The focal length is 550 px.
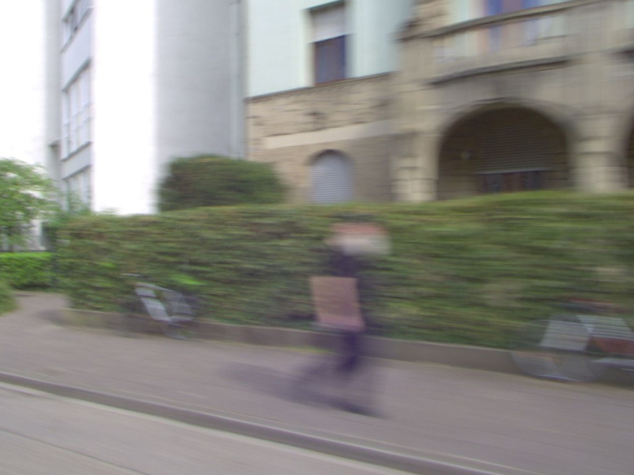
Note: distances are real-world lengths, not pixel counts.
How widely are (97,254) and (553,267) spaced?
721 centimetres

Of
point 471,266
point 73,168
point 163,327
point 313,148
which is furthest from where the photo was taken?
point 73,168

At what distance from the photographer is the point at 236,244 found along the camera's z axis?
26.6 ft

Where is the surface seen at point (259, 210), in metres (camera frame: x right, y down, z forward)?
(-0.86, -0.38, 8.17)

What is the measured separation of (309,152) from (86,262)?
6.65 meters

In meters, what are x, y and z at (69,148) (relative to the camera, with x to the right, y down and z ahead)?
(-10.77, -3.73, 23.13)

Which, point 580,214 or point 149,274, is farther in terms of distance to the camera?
point 149,274

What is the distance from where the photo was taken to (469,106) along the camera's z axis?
10442mm

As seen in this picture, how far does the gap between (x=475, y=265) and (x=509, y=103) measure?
4619 mm

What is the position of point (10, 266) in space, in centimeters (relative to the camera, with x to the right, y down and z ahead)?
(-1053, 95, 1803)

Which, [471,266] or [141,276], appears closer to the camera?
[471,266]

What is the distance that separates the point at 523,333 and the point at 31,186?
62.5ft

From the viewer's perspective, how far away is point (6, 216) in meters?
19.0

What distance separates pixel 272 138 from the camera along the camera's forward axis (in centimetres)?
1489

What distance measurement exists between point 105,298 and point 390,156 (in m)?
7.29

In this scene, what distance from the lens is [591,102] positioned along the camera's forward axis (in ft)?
31.5

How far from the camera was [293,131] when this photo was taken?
14567mm

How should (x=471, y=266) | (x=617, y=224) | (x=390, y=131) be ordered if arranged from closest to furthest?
1. (x=617, y=224)
2. (x=471, y=266)
3. (x=390, y=131)

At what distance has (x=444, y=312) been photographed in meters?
6.74

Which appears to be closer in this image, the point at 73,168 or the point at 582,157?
the point at 582,157

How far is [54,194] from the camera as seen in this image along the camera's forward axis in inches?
868

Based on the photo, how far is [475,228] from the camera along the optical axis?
22.0 ft

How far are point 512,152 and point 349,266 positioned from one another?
26.4 ft
